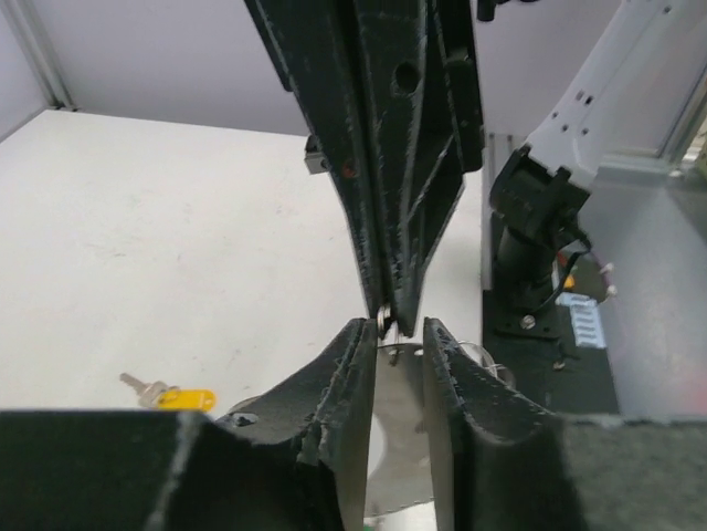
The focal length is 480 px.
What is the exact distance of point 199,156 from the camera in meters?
0.711

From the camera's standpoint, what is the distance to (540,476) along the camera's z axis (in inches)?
1.35

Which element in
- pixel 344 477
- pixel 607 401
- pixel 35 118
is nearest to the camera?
pixel 344 477

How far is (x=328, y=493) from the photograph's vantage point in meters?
0.065

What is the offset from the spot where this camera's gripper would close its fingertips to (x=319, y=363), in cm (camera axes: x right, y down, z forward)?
(-2.1, 0.1, -4.4)

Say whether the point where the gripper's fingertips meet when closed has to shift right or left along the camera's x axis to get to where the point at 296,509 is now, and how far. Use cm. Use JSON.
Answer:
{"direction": "left", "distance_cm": 2.1}

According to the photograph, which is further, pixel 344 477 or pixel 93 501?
pixel 344 477

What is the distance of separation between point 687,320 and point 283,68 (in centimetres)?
53.5

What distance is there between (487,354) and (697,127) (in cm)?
52.2

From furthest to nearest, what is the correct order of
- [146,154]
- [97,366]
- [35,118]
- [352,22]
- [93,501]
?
[35,118]
[146,154]
[97,366]
[352,22]
[93,501]

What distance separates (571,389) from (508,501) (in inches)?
17.67

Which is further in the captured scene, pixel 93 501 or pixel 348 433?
pixel 348 433

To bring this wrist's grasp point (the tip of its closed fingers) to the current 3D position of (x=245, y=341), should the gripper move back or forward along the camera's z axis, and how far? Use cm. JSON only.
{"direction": "forward", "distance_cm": 33.6}

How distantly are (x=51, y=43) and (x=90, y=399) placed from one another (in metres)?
0.643

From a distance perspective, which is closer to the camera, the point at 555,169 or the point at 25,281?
the point at 555,169

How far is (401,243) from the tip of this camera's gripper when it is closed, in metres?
0.028

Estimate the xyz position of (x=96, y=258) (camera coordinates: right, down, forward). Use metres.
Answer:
(-0.288, -0.008, 0.570)

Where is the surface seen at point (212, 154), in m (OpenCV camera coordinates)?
(-0.201, -0.160, 0.714)

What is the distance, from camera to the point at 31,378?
0.462 m

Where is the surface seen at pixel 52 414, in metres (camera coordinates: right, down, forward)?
(-0.022, 0.011, 0.037)

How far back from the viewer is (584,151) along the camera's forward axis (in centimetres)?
41.8

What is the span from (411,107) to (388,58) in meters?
0.016

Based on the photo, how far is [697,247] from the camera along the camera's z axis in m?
0.578

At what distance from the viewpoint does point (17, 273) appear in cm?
55.3

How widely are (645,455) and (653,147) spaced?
0.839m

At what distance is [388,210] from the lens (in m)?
0.153

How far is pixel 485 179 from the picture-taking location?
0.670 metres
